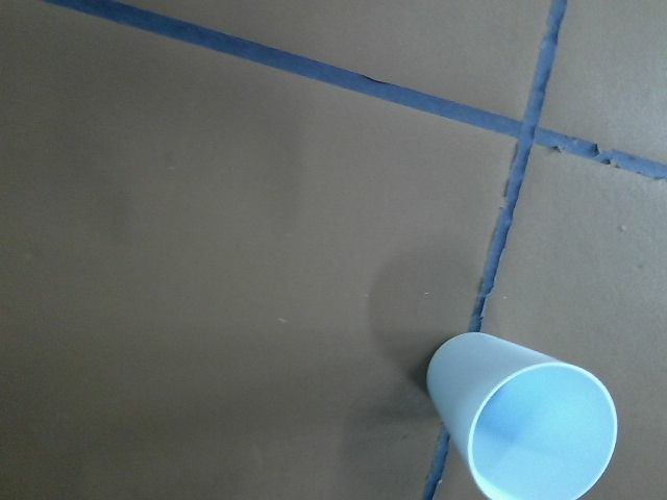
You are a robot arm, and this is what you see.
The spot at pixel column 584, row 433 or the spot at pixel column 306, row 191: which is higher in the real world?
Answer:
spot at pixel column 584, row 433
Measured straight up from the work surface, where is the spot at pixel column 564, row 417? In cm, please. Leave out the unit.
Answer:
4.6
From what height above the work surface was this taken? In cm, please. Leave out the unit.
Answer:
27.9
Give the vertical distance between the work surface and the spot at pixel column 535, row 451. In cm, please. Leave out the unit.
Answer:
4.5
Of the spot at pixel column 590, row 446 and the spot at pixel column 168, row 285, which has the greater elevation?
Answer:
spot at pixel column 590, row 446
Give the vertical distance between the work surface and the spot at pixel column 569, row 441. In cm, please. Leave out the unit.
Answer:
5.5
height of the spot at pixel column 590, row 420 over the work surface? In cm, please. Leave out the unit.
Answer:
5.9
